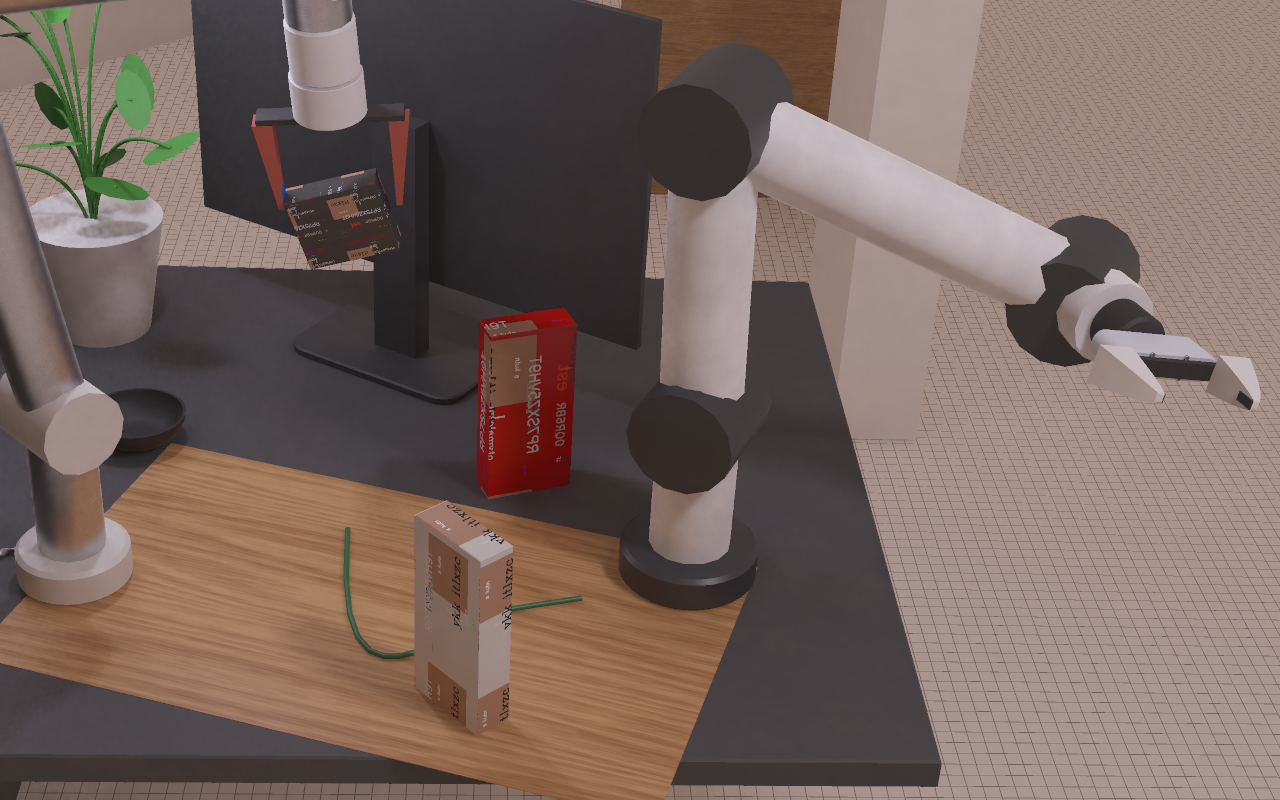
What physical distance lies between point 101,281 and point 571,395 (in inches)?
21.62

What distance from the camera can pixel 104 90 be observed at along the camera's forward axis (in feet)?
14.604

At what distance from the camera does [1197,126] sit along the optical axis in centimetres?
464.8

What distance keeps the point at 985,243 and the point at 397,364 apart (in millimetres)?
726

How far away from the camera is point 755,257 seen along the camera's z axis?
12.832 ft

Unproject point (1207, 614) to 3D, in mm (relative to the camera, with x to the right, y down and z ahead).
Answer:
(870, 329, 2959)

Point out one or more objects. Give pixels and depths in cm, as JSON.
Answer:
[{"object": "monitor", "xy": [479, 168], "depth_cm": 197.9}]

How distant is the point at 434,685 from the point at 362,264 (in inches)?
88.73

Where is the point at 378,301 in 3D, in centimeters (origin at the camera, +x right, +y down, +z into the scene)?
(-28.4, -10.7, 209.4)

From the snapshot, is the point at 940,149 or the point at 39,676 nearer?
the point at 39,676

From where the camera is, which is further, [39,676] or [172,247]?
[172,247]

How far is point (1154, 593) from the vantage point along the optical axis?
9.836 ft

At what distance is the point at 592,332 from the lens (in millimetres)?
1997

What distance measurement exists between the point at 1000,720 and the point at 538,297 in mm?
1087

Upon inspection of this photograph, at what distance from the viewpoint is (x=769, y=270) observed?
152.18 inches

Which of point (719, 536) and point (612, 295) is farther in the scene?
point (612, 295)

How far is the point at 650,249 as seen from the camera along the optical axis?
3.915 m

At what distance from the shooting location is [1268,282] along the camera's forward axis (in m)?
3.949
